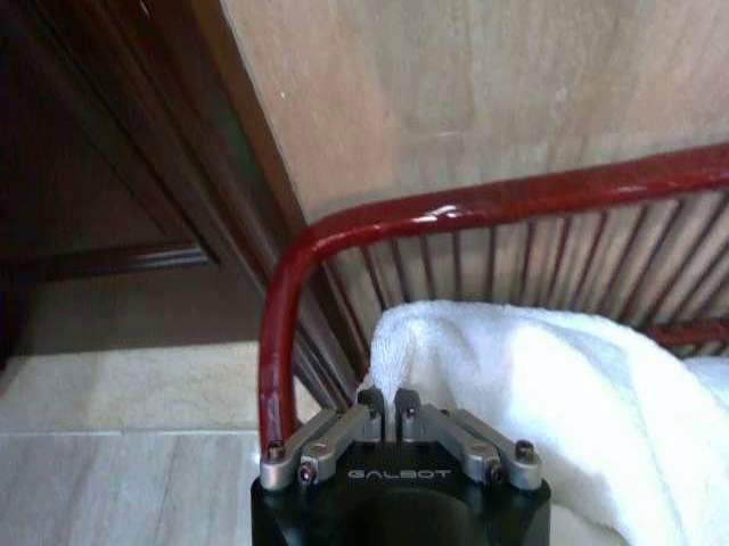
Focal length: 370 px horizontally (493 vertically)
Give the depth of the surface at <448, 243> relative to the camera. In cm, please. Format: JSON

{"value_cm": 25.3}

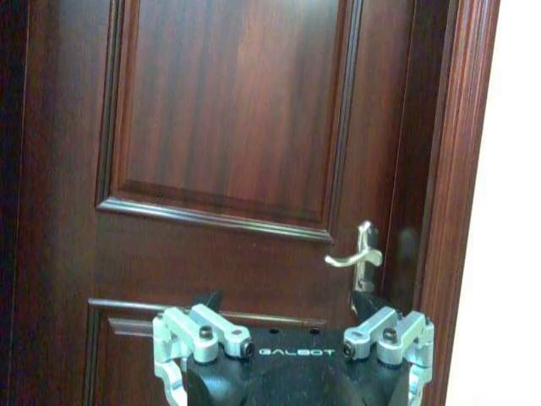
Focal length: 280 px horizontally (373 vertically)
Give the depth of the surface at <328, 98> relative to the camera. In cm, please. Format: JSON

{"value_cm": 55.4}

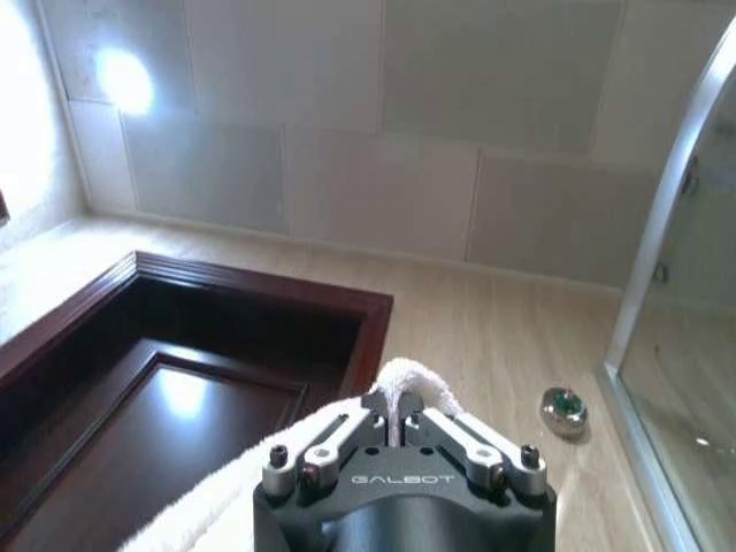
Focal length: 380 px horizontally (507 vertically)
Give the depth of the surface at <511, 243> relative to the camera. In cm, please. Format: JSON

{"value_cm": 116.2}

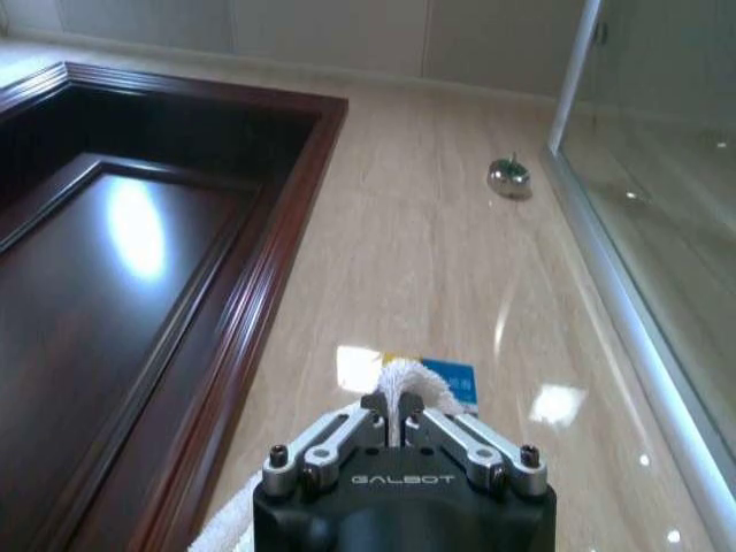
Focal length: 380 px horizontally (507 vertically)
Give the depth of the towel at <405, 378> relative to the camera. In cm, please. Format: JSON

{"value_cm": 21.6}

